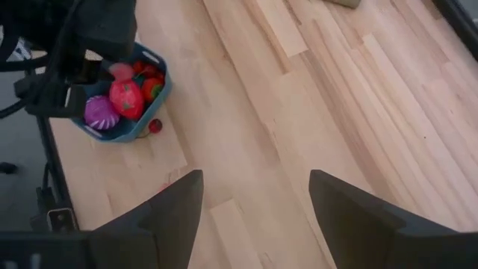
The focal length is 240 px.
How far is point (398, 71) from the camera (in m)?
0.42
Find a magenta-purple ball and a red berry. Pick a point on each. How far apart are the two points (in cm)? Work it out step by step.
Magenta-purple ball: pixel (101, 116), depth ≈ 36.9 cm
Red berry: pixel (154, 126), depth ≈ 39.3 cm
Gap in the image plane ≈ 7.5 cm
Depth gap = 39.3 - 36.9 = 2.4 cm
Straight-line distance = sqrt(gap in the image plane^2 + depth gap^2) = sqrt(7.5^2 + 2.4^2) = 7.9 cm
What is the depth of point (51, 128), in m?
0.42
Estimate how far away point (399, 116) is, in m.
0.40
